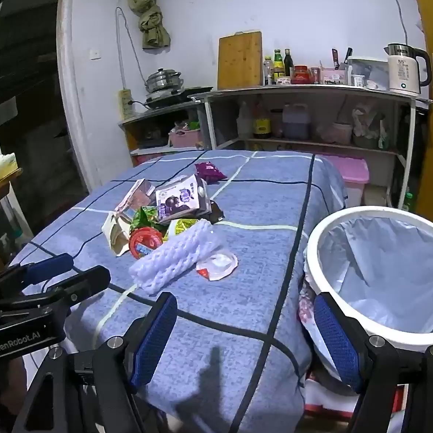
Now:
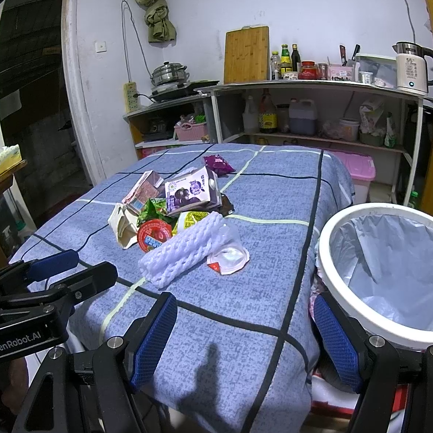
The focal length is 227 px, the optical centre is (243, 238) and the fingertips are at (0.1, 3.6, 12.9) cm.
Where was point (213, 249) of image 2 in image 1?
[202, 256]
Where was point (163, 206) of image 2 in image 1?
[154, 214]
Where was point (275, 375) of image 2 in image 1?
[261, 378]
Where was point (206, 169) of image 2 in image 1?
[195, 177]
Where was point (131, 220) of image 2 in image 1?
[124, 227]
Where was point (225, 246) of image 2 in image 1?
[214, 252]
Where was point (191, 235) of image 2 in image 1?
[180, 242]
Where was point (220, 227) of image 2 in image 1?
[208, 234]
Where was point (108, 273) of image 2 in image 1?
[102, 277]
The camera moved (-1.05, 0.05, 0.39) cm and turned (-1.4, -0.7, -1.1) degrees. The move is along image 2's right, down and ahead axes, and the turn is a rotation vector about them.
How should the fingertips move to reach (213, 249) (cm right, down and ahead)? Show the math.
Same point in image 1: (202, 256)
Lens distortion: small
Corrected for the turn = (202, 256) rotated by (1.4, 0.7, 1.1) degrees = (205, 250)
Shift in x = 205 - 213 = -8 px, too small to triangulate
Estimated depth ≈ 25.2 cm
Right of the camera = (x - centre x) · depth / focal length = (213 - 243) · 25.2 / 227 = -3.3 cm
Down from the camera = (y - centre y) · depth / focal length = (249 - 238) · 25.2 / 227 = 1.2 cm
Offset = (right, down, depth) - fingertips = (-3.3, 1.2, 25.2) - (0.1, 3.6, 12.9) = (-3.4, -2.4, 12.3) cm
Between the fingers? no
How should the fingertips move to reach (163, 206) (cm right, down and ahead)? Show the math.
Same point in image 1: (154, 214)
Lens distortion: small
Corrected for the turn = (154, 214) rotated by (1.4, 0.7, 1.1) degrees = (157, 207)
Shift in x = 157 - 163 = -6 px, too small to triangulate
Estimated depth ≈ 31.3 cm
Right of the camera ≈ -11.6 cm
Down from the camera ≈ -4.7 cm
Offset = (right, down, depth) - fingertips = (-11.6, -4.7, 31.3) - (0.1, 3.6, 12.9) = (-11.7, -8.3, 18.4) cm
Between the fingers? no
